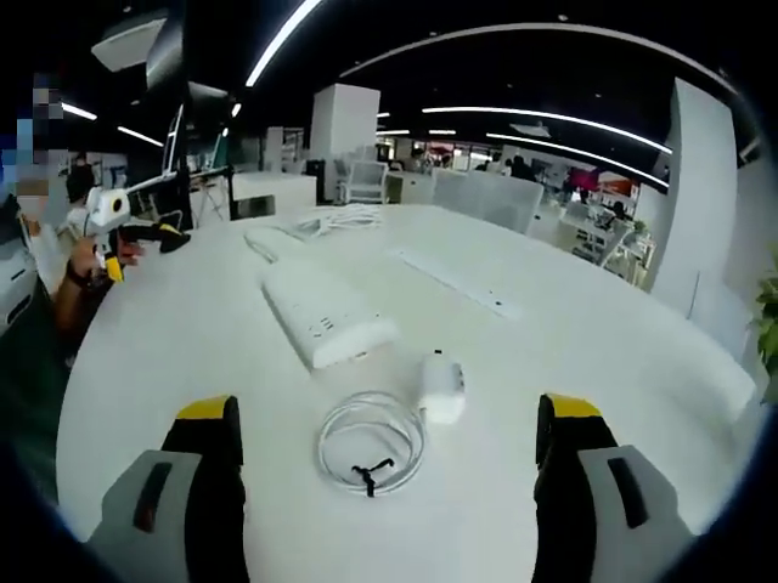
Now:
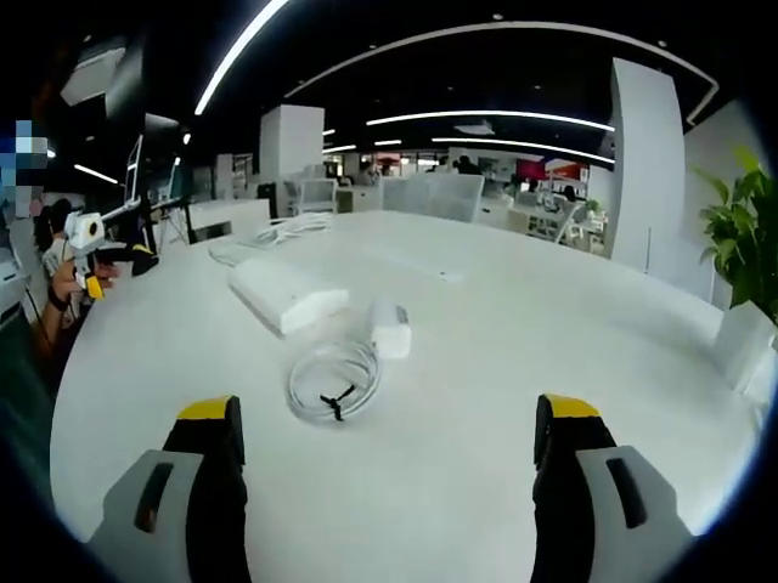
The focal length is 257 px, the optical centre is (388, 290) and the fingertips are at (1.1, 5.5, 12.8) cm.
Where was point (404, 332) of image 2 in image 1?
[457, 402]
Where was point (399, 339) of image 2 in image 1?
[451, 408]
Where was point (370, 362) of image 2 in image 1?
[414, 434]
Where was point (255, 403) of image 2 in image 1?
[277, 456]
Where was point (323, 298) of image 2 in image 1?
[366, 331]
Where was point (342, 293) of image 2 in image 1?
[387, 325]
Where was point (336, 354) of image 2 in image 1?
[374, 414]
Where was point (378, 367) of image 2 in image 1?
[423, 442]
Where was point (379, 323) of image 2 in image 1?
[431, 391]
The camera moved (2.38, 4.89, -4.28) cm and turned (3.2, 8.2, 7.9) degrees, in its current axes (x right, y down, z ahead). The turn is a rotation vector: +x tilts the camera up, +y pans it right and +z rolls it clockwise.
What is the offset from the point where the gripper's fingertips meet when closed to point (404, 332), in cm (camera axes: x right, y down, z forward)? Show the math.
In image 1: (457, 402)
Lens distortion: too large to triangulate
Estimated depth ≈ 20.7 cm
Right of the camera = (x - centre x) · depth / focal length = (404 - 388) · 20.7 / 257 = 1.3 cm
Down from the camera = (y - centre y) · depth / focal length = (332 - 290) · 20.7 / 257 = 3.4 cm
Offset = (right, down, depth) - fingertips = (1.3, 3.4, 20.7) - (1.1, 5.5, 12.8) = (0.2, -2.1, 7.9) cm
Between the fingers? no
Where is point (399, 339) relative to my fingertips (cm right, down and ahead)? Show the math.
In image 1: (451, 408)
Lens distortion: too large to triangulate
Estimated depth ≈ 20.8 cm
Right of the camera = (x - centre x) · depth / focal length = (399 - 388) · 20.8 / 257 = 0.9 cm
Down from the camera = (y - centre y) · depth / focal length = (339 - 290) · 20.8 / 257 = 4.0 cm
Offset = (right, down, depth) - fingertips = (0.9, 4.0, 20.8) - (1.1, 5.5, 12.8) = (-0.2, -1.5, 8.0) cm
Between the fingers? no
